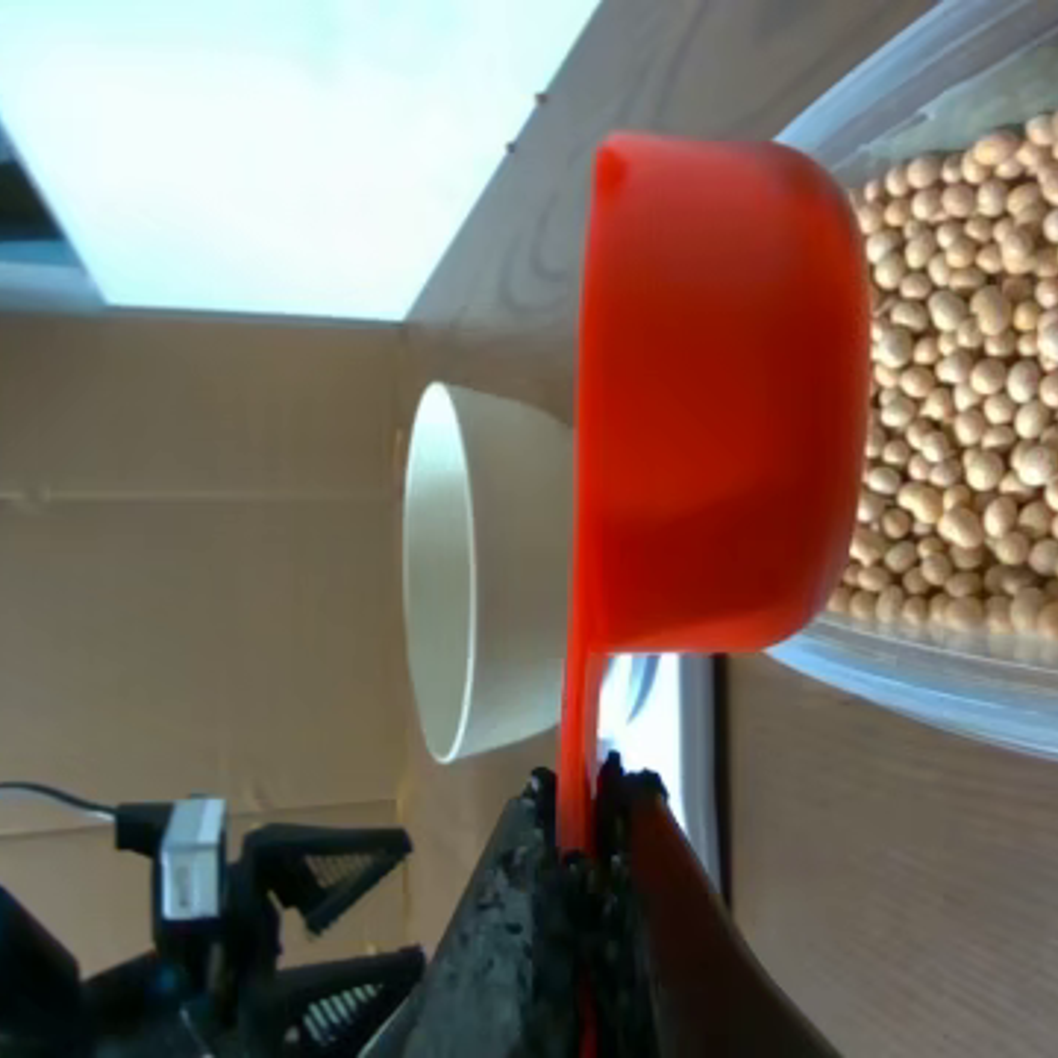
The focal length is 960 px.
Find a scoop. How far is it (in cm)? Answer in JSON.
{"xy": [721, 401], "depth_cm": 9.2}
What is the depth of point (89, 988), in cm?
45.0
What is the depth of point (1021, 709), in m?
0.14
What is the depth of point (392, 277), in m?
1.02
